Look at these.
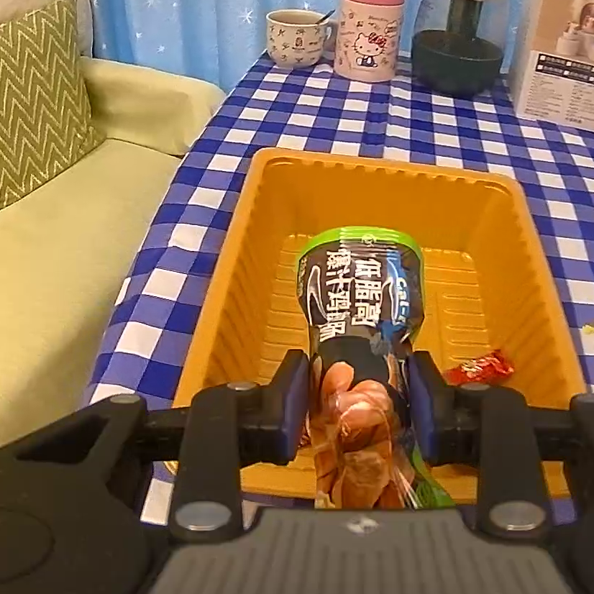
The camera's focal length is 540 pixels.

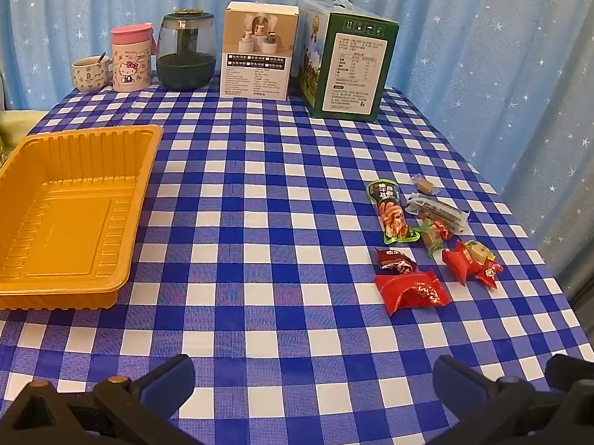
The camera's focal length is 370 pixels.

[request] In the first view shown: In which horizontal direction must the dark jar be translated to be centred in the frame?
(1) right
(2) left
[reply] 2
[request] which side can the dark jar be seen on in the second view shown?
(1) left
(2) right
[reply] 1
